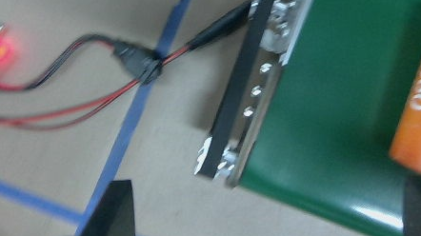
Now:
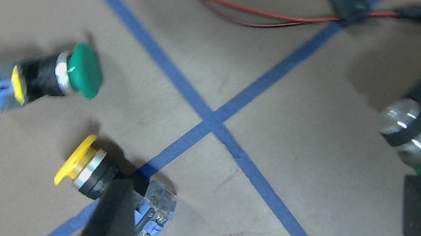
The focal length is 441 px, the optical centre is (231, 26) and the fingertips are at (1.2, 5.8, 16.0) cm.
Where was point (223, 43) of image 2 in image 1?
[59, 149]
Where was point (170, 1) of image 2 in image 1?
out of view
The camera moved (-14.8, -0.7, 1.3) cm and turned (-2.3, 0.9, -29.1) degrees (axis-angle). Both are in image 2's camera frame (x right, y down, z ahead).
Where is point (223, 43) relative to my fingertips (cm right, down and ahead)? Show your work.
Same point in image 1: (59, 149)
Lens distortion: small
Without the rotation = (59, 149) rotated by (2.3, -0.9, 29.1) degrees = (18, 31)
Disparity in x = 18 - 223 = -205 px
Pixels from centre = 18 - 231 = -213 px
Depth = (focal length * move right - pixels from centre * move ahead) / disparity = (441 * (-14.8) - (-213) * 1.3) / (-205) = (-6526.8 - (-276.9)) / (-205) = -6249.9 / (-205) = 30.5 cm
Right of the camera = (x - centre x) * depth / focal length = (223 - 231) * 30.5 / 441 = -0.6 cm
Down from the camera = (y - centre y) * depth / focal length = (43 - 26) * 30.5 / 441 = 1.2 cm
From the fingertips = (right, down, depth) - fingertips = (-0.6, 1.2, 30.5) - (1.2, 5.8, 16.0) = (-1.8, -4.6, 14.5) cm
Between the fingers? no
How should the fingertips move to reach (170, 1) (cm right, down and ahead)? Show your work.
Same point in image 1: out of view, so can't triangulate
Depth by eye: about 30.0 cm
Right of the camera = (x - centre x) * depth / focal length = (170 - 231) * 30.0 / 441 = -4.1 cm
Down from the camera = (y - centre y) * depth / focal length = (1 - 26) * 30.0 / 441 = -1.7 cm
From the fingertips = (right, down, depth) - fingertips = (-4.1, -1.7, 30.0) - (1.2, 5.8, 16.0) = (-5.3, -7.5, 14.0) cm
Between the fingers? no
